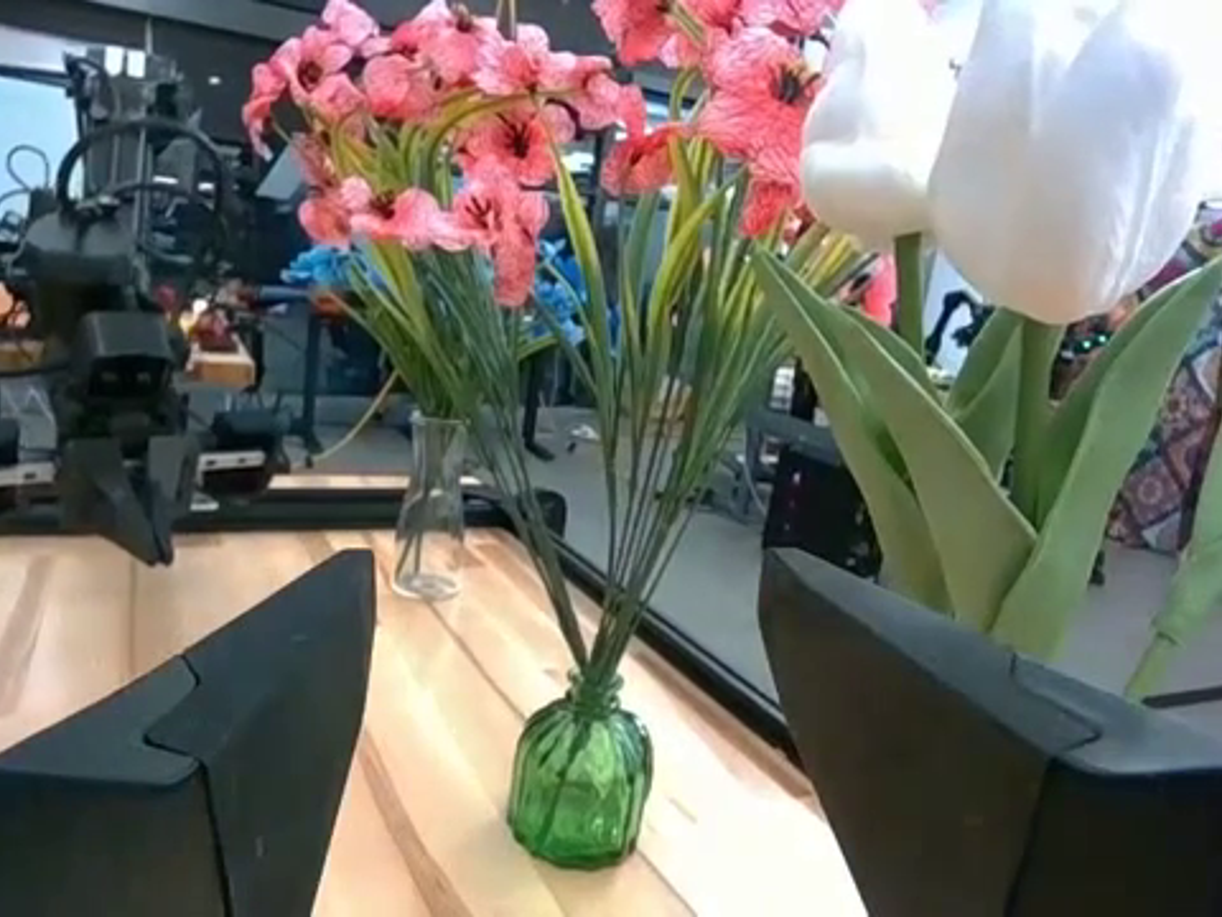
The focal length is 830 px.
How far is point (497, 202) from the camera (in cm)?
26.4
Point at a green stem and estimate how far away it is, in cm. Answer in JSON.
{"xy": [907, 245], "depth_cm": 15.6}
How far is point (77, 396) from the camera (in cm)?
47.0
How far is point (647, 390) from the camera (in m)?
0.280
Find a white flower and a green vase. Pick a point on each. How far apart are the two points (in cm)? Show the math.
White flower: pixel (1083, 136), depth ~ 10.3 cm
Green vase: pixel (579, 788), depth ~ 37.4 cm
Difference across the image ~ 19.7 cm
Depth difference = 37.4 - 10.3 = 27.1 cm
Distance = sqrt(difference across the image**2 + depth difference**2) = sqrt(19.7**2 + 27.1**2) = 33.5 cm
